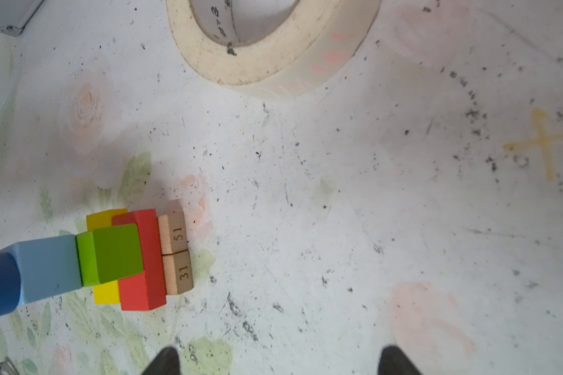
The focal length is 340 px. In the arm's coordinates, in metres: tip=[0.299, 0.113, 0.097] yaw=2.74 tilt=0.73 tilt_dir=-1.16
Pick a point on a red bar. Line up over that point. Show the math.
Red bar: at (143, 266)
Going straight down, the gripper lands at: (372, 282)
Error right in the image ≈ -0.137 m
Error up in the image ≈ -0.004 m
Image right, in the arm's axes = (cos(yaw), sin(yaw)) = (cos(2.74), sin(2.74)) = (-0.920, 0.391)
Image up, in the arm's axes = (-sin(yaw), cos(yaw)) = (-0.391, -0.920)
Move = error right × image right + error up × image up = -0.137 × (-0.920, 0.391) + (-0.004) × (-0.391, -0.920) = (0.128, -0.050) m
Target = tip + move = (0.299, 0.113) + (0.128, -0.050) = (0.427, 0.063) m
Distance to move = √(0.128² + (-0.050)²) = 0.137 m
Lined up already (within 0.02 m)? 0.137 ≥ 0.02, so no
